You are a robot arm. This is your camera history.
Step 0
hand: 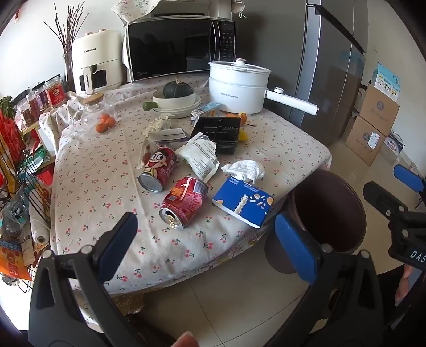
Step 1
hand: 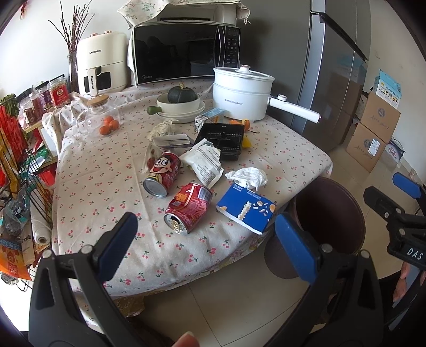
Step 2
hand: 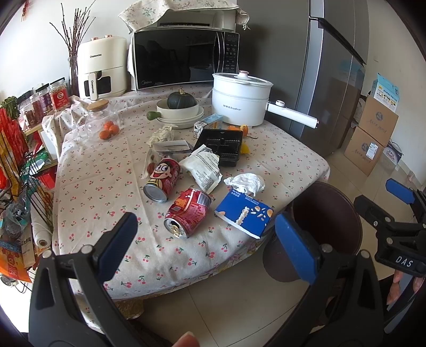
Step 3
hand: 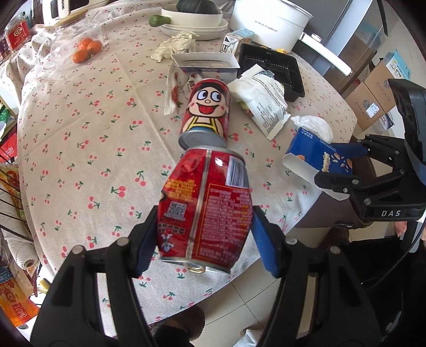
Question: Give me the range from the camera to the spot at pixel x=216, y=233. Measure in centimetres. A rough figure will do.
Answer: 9

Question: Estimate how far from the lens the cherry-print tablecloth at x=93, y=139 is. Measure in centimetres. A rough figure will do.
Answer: 17

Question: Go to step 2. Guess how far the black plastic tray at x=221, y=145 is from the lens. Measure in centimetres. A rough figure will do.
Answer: 40

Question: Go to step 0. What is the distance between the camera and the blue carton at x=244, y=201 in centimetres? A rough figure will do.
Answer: 26

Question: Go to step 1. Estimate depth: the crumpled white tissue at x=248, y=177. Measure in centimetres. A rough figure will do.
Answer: 30

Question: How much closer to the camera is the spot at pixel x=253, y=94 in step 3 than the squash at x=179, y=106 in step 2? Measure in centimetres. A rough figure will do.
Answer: 32

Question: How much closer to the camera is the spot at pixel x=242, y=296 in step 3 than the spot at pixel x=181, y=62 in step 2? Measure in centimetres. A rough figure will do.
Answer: 16

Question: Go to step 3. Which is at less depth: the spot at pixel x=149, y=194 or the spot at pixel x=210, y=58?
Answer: spot at pixel x=149, y=194

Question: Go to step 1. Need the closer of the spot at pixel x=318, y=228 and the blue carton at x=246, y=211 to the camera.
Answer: blue carton at x=246, y=211

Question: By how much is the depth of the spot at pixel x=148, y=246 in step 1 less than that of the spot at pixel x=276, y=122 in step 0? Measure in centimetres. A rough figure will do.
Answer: 31

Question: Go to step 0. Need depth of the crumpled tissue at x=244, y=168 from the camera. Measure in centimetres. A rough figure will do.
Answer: 30

